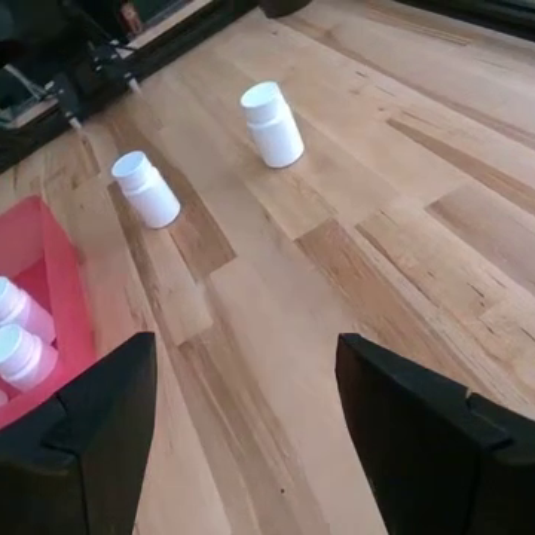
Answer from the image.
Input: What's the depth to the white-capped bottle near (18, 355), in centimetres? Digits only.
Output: 35.1
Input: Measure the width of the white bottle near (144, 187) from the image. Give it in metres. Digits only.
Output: 0.036
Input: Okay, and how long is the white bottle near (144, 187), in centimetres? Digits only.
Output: 7.8
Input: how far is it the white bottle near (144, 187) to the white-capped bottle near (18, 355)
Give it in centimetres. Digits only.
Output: 18.8
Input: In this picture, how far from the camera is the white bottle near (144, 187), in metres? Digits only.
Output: 0.450
